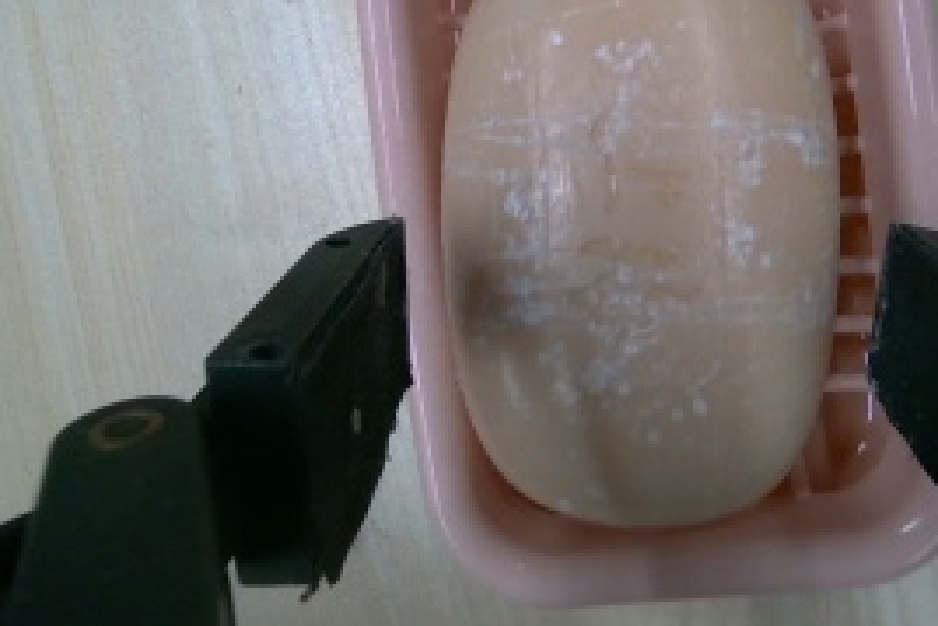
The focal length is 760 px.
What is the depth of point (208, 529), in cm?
5.2
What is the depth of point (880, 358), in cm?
9.1
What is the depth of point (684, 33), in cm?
10.2
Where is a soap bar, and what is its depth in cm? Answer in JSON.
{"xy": [642, 187], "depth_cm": 10.2}
